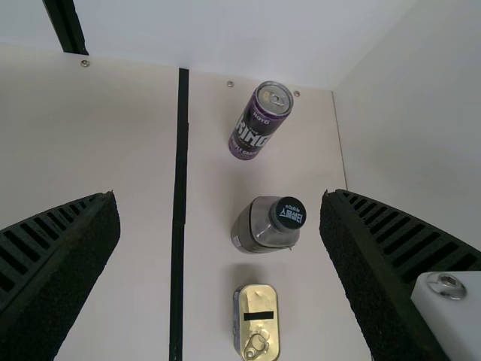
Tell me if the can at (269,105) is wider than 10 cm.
no
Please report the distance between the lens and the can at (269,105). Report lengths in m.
Its depth is about 0.392 m.
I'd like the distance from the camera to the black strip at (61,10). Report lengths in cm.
Around 43.0 cm.
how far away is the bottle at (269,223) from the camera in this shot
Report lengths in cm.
I'd estimate 34.5 cm.
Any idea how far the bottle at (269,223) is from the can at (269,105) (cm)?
Straight line: 15.7 cm.
